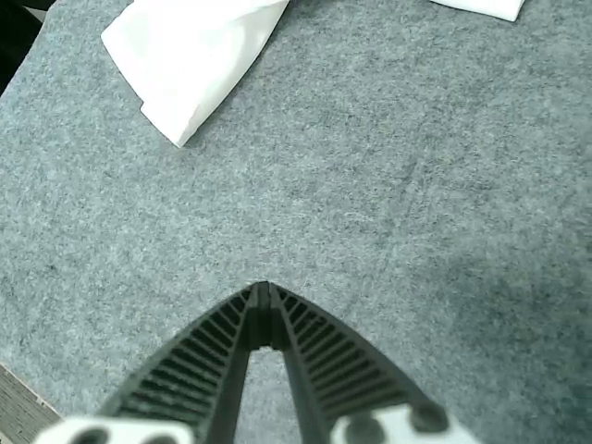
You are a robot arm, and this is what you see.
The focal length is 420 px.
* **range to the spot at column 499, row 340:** 22 centimeters
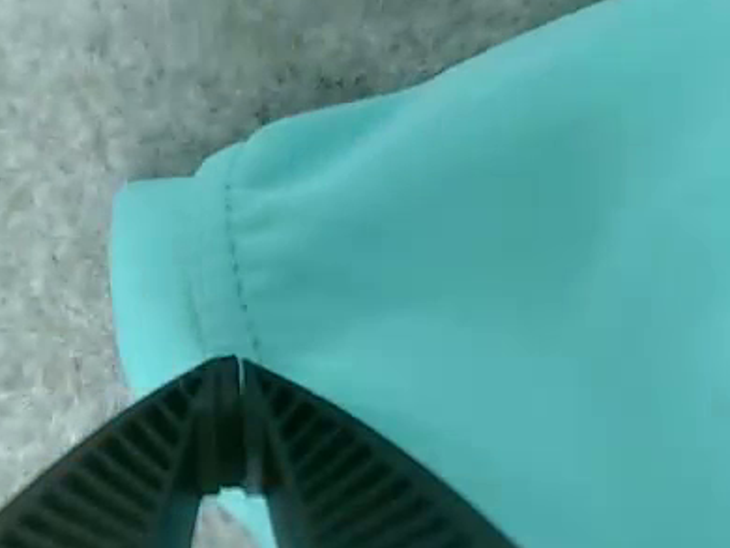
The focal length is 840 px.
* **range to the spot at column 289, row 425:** 12 centimeters
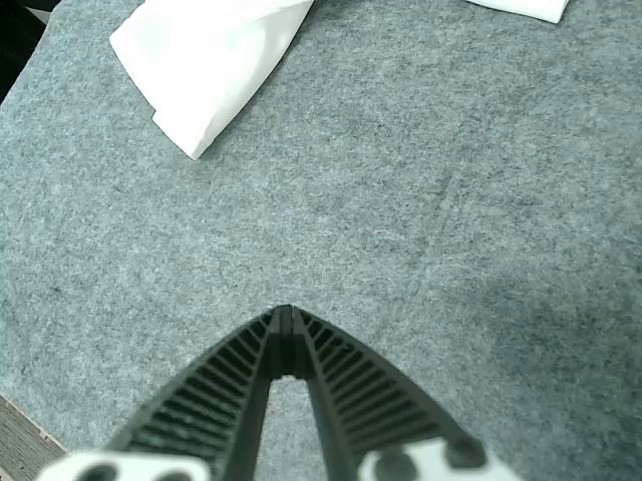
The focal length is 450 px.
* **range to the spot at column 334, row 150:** 28 centimeters
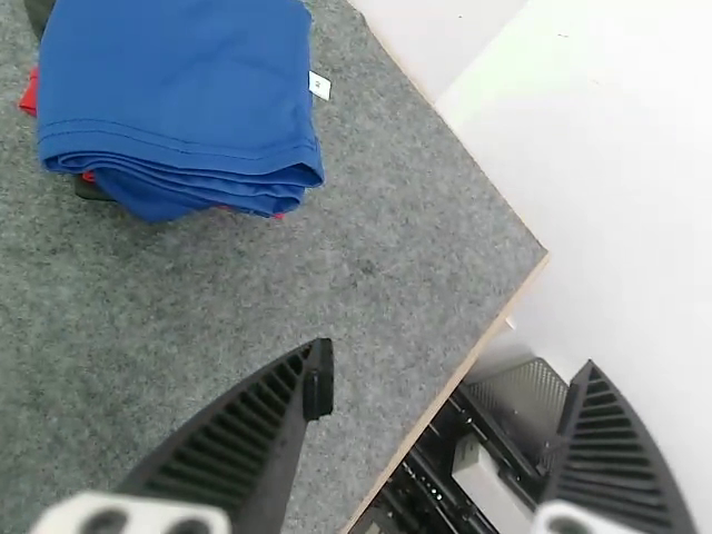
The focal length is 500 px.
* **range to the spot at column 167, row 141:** 26 centimeters
